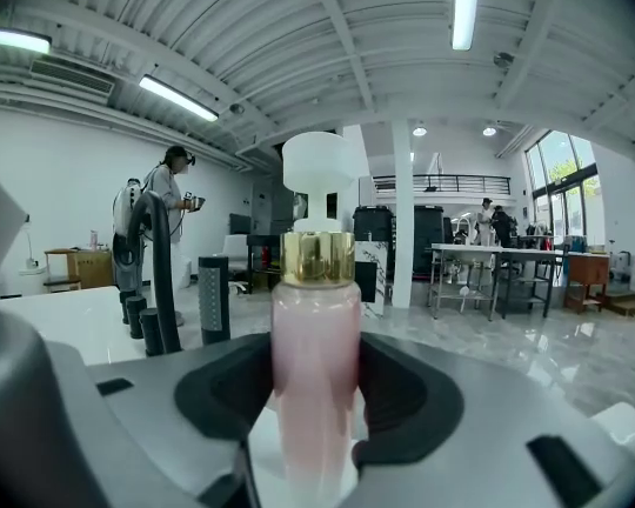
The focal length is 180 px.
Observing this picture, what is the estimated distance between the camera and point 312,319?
0.208ft

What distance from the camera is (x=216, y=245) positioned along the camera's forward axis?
145.18 inches

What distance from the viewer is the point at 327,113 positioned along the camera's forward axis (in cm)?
230.7

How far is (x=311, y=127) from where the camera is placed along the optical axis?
2.506 meters

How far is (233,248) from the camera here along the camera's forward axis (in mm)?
2790

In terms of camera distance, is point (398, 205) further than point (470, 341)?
Yes

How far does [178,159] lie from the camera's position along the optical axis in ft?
3.971

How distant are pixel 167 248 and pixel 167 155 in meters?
1.706

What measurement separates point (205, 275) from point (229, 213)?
425.6 centimetres

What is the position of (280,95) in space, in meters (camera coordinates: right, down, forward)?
(-0.545, -2.297, 2.029)

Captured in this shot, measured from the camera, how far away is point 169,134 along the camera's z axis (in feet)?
6.904

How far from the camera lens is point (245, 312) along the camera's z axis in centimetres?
188.7

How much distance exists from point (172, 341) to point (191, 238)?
148.58 inches

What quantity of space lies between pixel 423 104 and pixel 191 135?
13.736 feet

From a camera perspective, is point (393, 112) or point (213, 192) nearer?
point (393, 112)

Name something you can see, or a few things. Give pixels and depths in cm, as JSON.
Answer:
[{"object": "bottle", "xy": [315, 334], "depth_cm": 6.4}]

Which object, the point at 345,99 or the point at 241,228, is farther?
the point at 241,228

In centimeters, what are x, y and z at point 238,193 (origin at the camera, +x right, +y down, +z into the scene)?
(-200.4, -152.0, 412.1)
